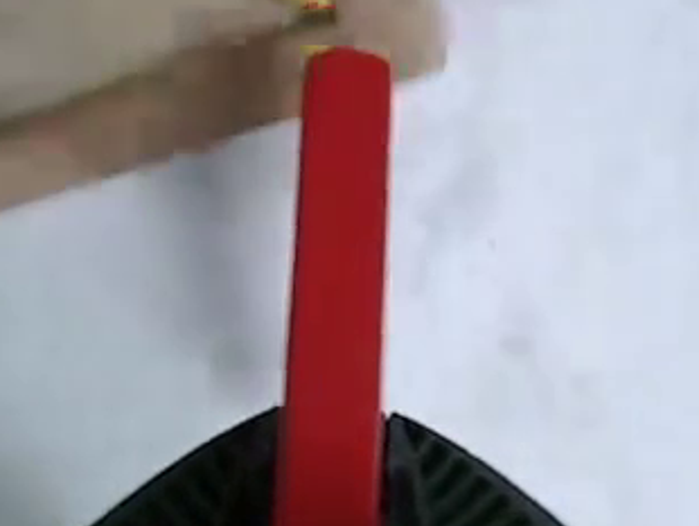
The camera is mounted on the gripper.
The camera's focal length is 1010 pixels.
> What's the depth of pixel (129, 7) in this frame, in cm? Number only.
12.9
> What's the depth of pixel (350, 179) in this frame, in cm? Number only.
10.5
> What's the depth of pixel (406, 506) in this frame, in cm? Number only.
11.3
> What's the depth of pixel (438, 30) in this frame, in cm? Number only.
11.8
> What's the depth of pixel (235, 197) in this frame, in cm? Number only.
14.5
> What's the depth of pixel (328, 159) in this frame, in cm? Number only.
10.5
